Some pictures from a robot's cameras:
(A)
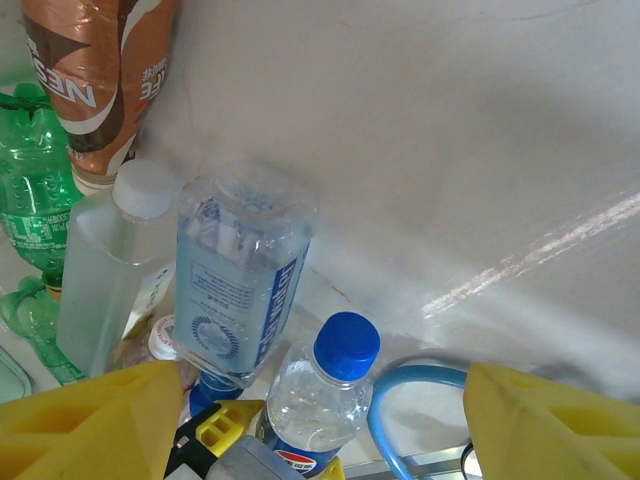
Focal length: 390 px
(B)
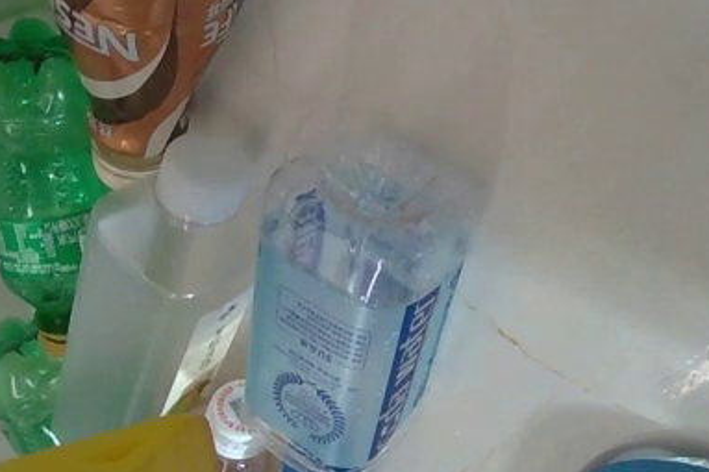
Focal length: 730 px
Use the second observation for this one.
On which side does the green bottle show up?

left

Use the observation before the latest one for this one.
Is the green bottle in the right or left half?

left

